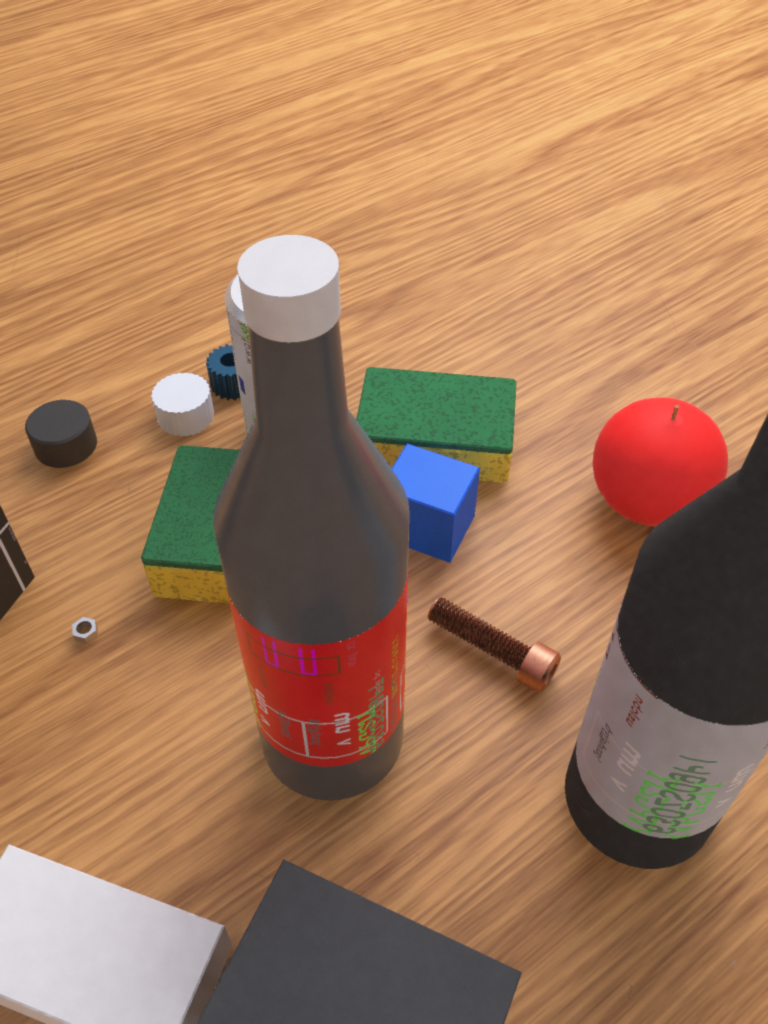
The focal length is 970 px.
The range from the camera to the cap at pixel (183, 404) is 648 millimetres.
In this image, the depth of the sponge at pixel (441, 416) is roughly 624 millimetres.
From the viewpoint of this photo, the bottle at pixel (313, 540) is 343 millimetres away.
